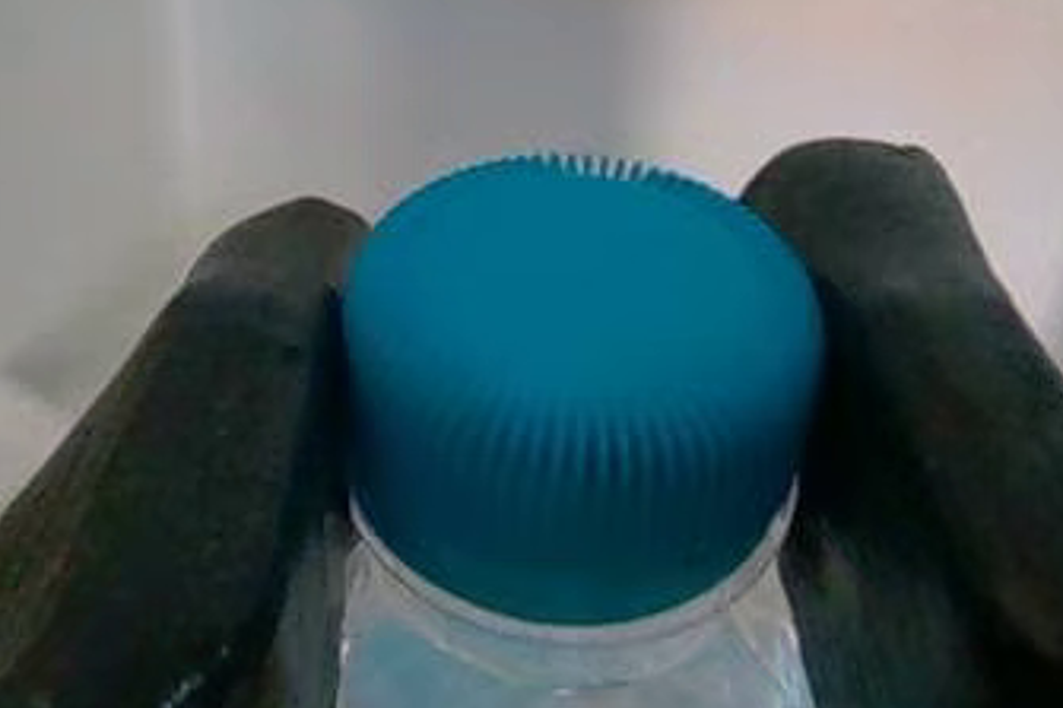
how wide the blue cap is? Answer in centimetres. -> 2.7 cm
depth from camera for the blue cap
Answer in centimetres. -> 7.4 cm
